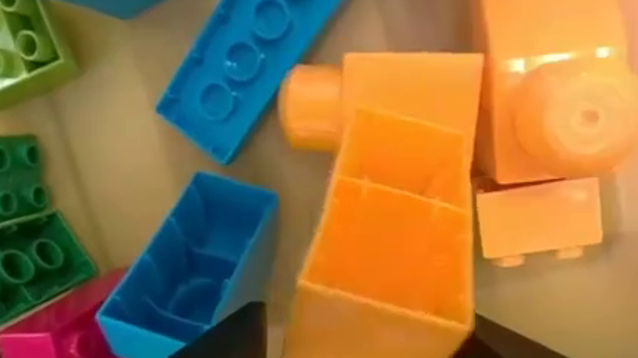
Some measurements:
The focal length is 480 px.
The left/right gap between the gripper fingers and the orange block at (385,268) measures 5 millimeters right.
